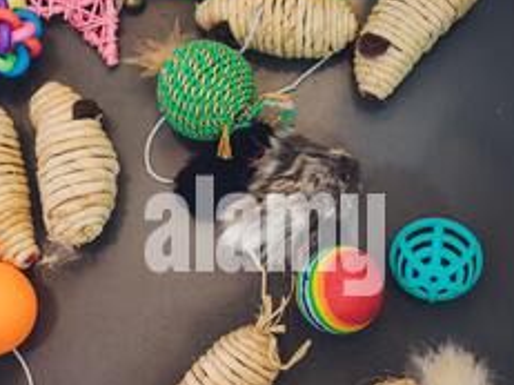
depth of the green knitted toy at <210, 90> (cm) = 55.9
3D distance between the point at <219, 172> and the green knitted toy at <210, 90> (cm) = 4.3
the point at <366, 119> depth estimate (cm) = 60.1
the point at <308, 50> camera range (cm) = 58.6
measured distance the point at <366, 119> to the point at <152, 332> (cm) = 13.3
depth of the point at <152, 332> (cm) = 59.2
distance from camera to the point at <219, 172> (cm) = 58.9
